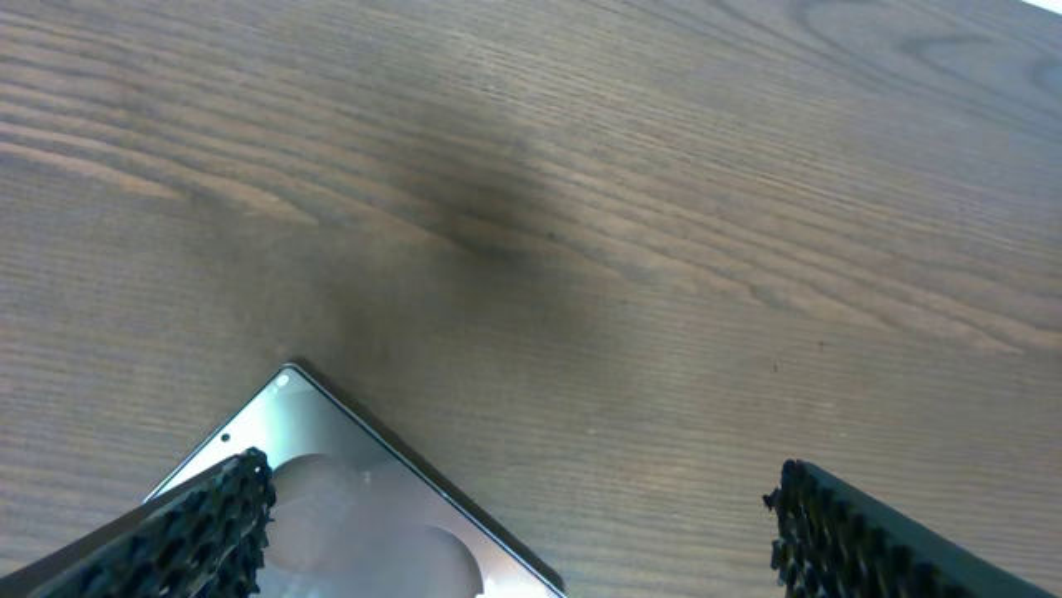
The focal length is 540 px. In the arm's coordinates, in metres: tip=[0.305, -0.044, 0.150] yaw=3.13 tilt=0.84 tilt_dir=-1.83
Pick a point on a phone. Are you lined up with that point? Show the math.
Phone: pixel (377, 532)
Spot straight below the gripper: (440, 494)
Offset right in the picture ≈ -0.025 m
Offset up in the picture ≈ -0.015 m
Picture right, in the arm's axes = (cos(yaw), sin(yaw)) = (cos(3.13), sin(3.13)) = (-1.000, 0.012)
Picture up, in the arm's axes = (-sin(yaw), cos(yaw)) = (-0.012, -1.000)
Move = offset right × picture right + offset up × picture up = -0.025 × (-1.000, 0.012) + (-0.015) × (-0.012, -1.000) = (0.025, 0.015) m
Goal = tip + move = (0.305, -0.044) + (0.025, 0.015) = (0.330, -0.029) m
Length of the move = √(0.025² + 0.015²) = 0.029 m
Lined up (within 0.02 m)? 0.029 ≥ 0.02, so no
